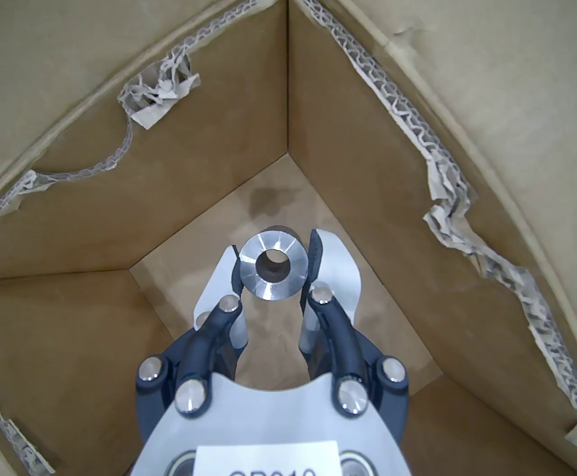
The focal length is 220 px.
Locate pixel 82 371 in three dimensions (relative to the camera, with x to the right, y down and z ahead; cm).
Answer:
(-13.7, 9.0, 14.0)

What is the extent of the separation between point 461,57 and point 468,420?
25.1 cm

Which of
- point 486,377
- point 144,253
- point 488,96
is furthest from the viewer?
point 144,253

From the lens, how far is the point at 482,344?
123mm

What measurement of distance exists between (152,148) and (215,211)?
0.12 metres

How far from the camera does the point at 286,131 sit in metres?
0.20

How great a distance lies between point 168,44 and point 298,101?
3.19 inches

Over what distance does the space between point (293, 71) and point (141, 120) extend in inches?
3.47

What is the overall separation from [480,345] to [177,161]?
221mm

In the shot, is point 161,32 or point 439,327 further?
point 439,327

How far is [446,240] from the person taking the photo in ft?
0.30

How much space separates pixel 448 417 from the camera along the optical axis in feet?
0.59

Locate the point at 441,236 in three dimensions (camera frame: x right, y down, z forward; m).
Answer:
(0.068, -0.001, 0.092)

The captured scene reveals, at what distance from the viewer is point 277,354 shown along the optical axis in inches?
8.99

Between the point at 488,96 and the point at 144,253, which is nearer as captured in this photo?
the point at 488,96

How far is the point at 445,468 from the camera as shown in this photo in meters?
0.15

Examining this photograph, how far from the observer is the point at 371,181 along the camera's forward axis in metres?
0.13

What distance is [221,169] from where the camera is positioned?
183 millimetres

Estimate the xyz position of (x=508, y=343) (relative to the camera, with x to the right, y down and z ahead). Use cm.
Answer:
(11.1, 5.1, 10.0)

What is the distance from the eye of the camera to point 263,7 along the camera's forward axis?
3.45 inches

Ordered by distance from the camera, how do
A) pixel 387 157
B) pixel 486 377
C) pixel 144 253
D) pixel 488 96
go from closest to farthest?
1. pixel 488 96
2. pixel 387 157
3. pixel 486 377
4. pixel 144 253

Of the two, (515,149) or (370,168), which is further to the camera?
(370,168)
